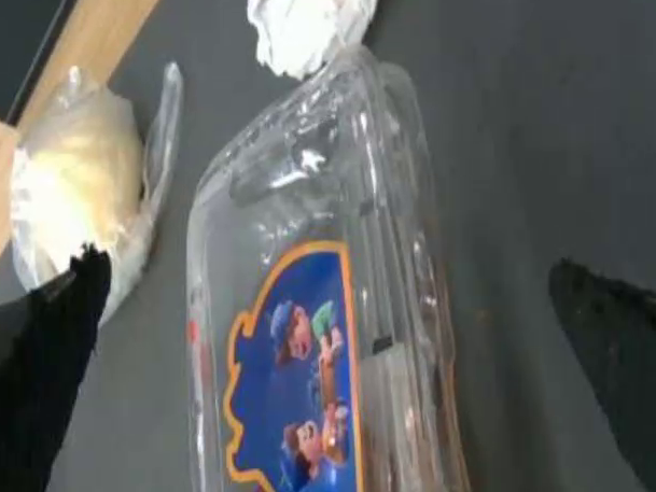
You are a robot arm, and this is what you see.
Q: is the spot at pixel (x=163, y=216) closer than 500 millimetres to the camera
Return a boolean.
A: True
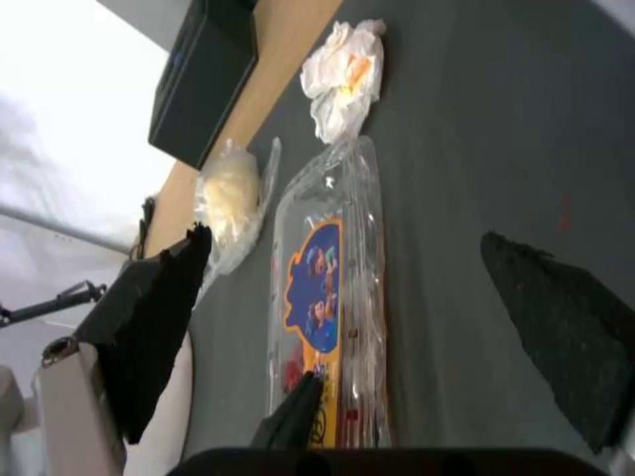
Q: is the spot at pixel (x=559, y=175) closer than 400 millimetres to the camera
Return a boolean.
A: True
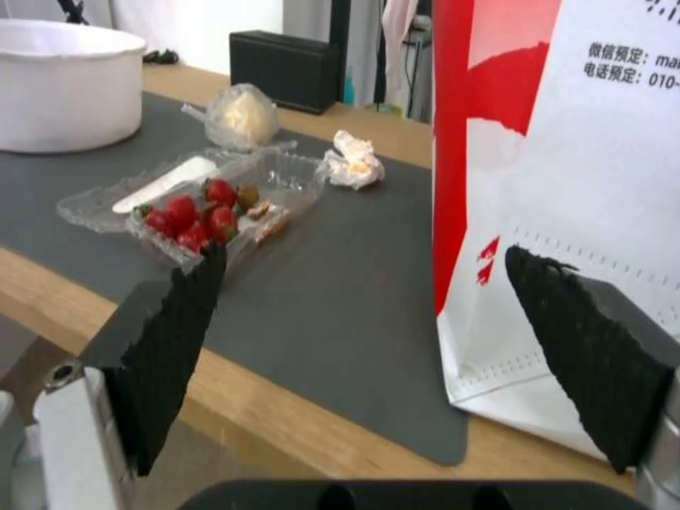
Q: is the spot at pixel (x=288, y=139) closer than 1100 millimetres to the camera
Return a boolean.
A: True
